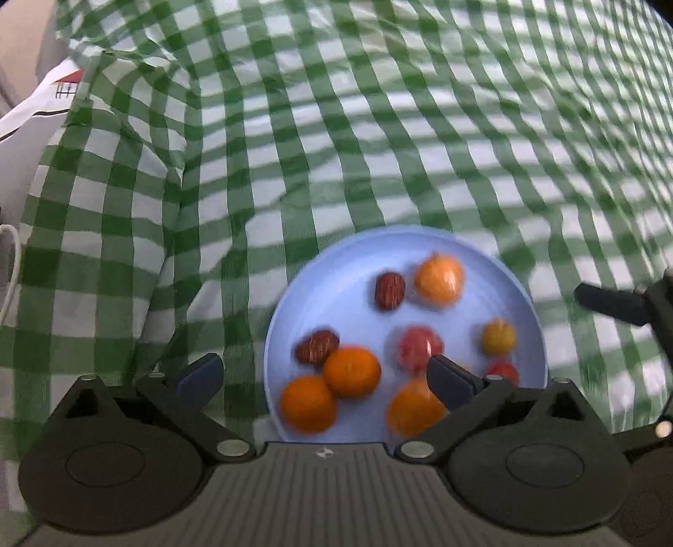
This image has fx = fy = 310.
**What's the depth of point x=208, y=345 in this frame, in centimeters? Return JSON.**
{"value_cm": 22.9}

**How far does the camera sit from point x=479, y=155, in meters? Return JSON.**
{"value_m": 0.298}

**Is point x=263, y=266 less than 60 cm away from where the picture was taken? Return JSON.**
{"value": true}

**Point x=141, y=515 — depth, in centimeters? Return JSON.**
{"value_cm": 3.4}

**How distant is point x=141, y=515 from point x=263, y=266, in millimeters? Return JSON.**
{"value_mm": 228}

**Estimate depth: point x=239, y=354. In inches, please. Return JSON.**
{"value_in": 8.8}

